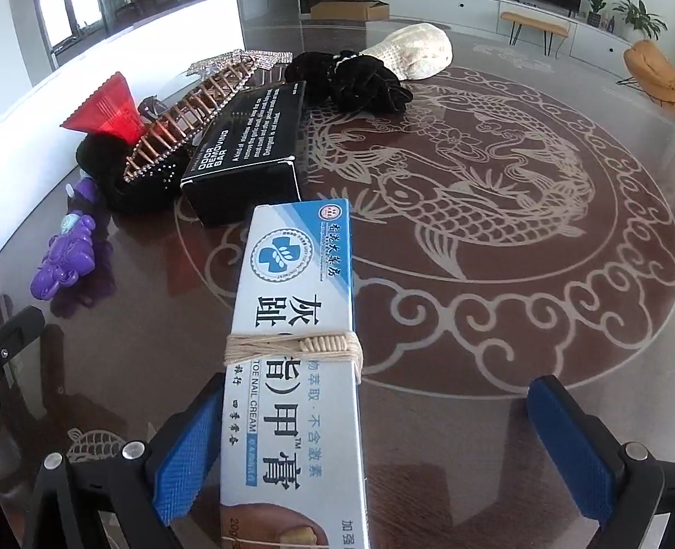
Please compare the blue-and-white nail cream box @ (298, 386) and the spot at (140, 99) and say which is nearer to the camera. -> The blue-and-white nail cream box @ (298, 386).
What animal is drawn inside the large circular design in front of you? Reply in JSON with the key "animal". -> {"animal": "fish"}
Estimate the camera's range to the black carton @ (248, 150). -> 154 mm.
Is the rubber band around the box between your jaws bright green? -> No, it's beige.
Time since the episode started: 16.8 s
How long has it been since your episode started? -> 16.8 s
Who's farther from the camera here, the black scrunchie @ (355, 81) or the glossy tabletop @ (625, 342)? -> The black scrunchie.
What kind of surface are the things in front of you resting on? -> They are on a glossy brown tabletop with a decorative design.
